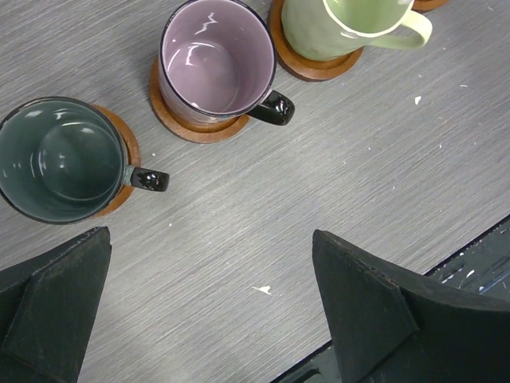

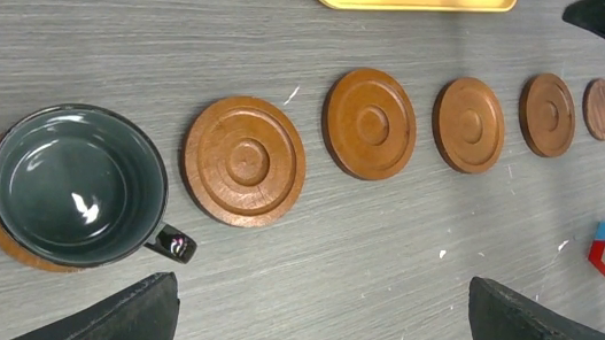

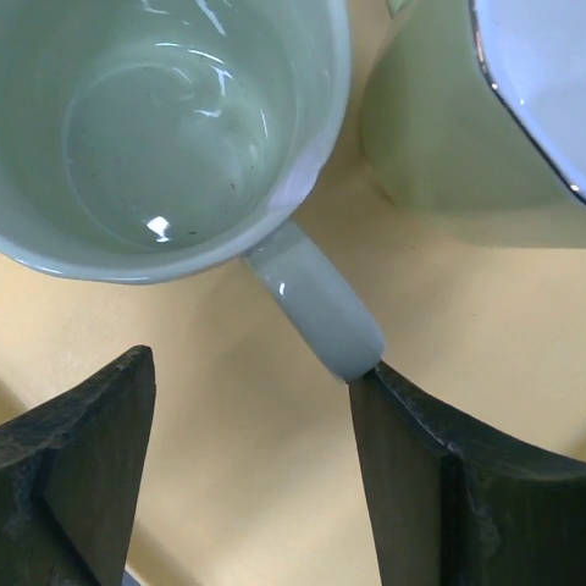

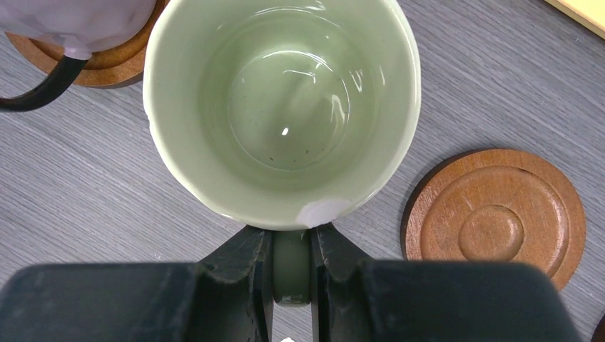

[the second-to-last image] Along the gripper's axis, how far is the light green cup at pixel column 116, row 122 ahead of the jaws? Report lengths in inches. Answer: 2.8 inches
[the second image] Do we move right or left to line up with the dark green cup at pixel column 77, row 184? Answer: left
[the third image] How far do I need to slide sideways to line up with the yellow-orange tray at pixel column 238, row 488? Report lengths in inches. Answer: left 0.2 inches
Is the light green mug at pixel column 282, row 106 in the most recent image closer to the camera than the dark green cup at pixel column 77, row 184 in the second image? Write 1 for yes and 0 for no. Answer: 1
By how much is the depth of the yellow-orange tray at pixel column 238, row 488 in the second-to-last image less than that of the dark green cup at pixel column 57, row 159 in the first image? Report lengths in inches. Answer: 4.9 inches
